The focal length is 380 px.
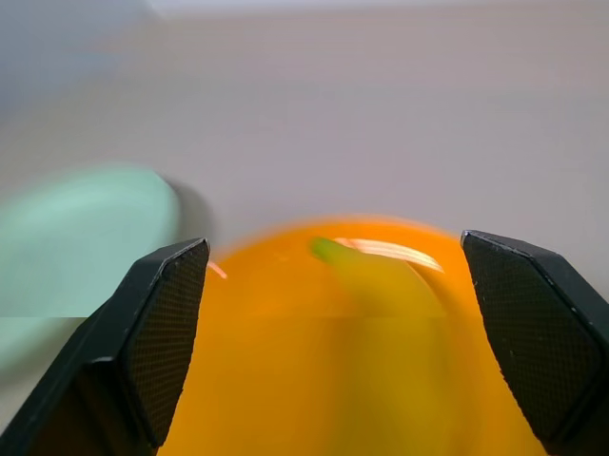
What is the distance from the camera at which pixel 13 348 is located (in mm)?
194

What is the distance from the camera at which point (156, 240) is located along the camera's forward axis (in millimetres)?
236

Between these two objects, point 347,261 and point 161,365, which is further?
point 347,261

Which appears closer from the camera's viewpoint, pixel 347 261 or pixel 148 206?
pixel 347 261

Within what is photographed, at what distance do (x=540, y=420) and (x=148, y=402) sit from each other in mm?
72

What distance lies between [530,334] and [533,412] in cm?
1.5

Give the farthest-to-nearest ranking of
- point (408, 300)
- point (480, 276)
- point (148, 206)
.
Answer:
1. point (148, 206)
2. point (408, 300)
3. point (480, 276)

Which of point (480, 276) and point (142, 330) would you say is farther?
point (480, 276)

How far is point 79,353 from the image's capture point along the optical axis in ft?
0.189

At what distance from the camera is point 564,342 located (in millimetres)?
63

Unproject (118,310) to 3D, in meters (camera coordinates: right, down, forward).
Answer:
(-0.031, 0.014, 0.064)

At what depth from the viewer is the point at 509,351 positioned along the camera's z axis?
0.079 metres

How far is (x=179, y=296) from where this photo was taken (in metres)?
0.078

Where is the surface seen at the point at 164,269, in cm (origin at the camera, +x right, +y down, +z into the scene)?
(-2.7, 0.8, 7.4)

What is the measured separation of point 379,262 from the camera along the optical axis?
0.178 meters

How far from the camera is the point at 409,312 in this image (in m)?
0.152

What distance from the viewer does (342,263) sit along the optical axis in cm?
18.3

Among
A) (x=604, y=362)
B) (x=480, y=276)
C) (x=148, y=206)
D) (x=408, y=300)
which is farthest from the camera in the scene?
(x=148, y=206)

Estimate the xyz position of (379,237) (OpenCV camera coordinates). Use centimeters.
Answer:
(4.0, 0.5, 18.7)

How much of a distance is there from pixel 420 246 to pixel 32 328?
0.210m

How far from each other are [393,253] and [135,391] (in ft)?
0.461

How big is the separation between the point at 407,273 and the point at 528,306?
97mm

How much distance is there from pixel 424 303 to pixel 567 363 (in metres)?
0.092
